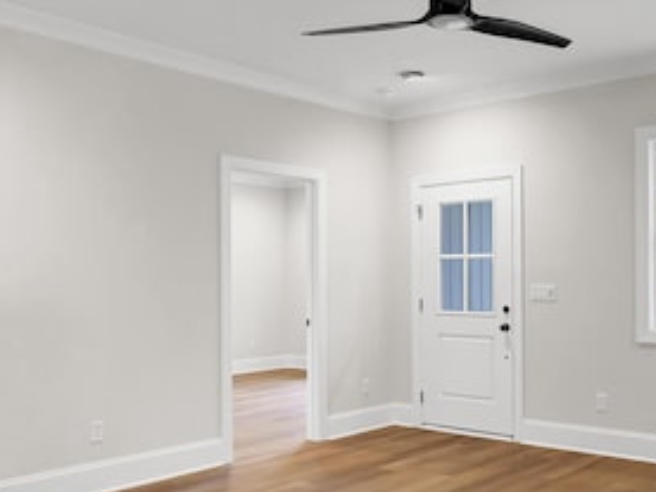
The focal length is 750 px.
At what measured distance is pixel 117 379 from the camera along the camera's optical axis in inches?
188

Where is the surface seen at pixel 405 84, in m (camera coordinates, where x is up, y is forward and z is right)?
(1.23, 5.80, 0.61)

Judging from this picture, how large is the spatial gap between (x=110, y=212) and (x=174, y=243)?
47cm

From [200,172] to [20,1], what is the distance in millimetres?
1430

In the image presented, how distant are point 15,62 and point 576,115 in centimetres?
362

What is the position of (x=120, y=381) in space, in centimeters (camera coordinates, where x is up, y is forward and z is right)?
(-84, 479, -124)

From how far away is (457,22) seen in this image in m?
3.37

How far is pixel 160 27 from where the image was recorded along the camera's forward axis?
15.6 feet

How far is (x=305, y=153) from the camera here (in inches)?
234

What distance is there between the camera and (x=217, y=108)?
5404 mm

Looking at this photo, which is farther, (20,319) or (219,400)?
(219,400)

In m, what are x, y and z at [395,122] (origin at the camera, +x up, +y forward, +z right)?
(1.08, 6.64, 0.62)

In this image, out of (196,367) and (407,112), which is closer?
(196,367)

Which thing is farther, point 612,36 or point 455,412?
point 455,412

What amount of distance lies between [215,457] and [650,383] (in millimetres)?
3029

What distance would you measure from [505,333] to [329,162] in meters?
1.97

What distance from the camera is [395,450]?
5.45 metres

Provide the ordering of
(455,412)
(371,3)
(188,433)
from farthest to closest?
(455,412) → (188,433) → (371,3)

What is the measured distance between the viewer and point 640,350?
4.89m

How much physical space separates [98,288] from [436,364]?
9.15 ft

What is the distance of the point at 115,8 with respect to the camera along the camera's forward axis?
4.46 meters

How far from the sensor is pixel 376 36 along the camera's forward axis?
4.70 meters

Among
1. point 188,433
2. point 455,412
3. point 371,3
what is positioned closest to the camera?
point 371,3
